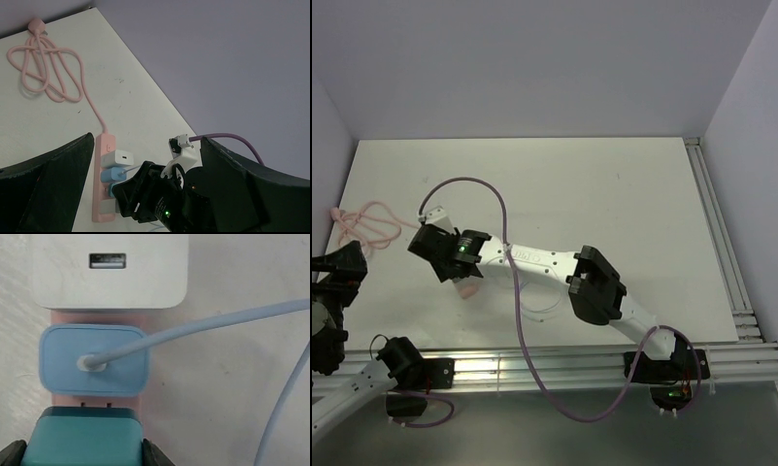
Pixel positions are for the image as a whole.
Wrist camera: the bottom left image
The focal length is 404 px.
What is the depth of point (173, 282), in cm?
13.4
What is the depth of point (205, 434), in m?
0.229
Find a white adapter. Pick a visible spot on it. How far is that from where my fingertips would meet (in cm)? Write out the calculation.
Where the fingertips would meet: pixel (82, 452), depth ≈ 14.9 cm
White adapter: pixel (110, 260), depth ≈ 13.4 cm
Ahead = object depth − fingertip depth = 13.4 − 14.9 = -1.5 cm
Right of the fingertips ≈ 1.0 cm
Down from the fingertips ≈ -6.6 cm
Total distance = √(ahead² + right² + down²) = √((-1.5)² + 1.0² + (-6.6)²) = 6.8 cm
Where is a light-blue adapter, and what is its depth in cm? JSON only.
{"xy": [94, 362], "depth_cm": 15.1}
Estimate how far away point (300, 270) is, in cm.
21.0
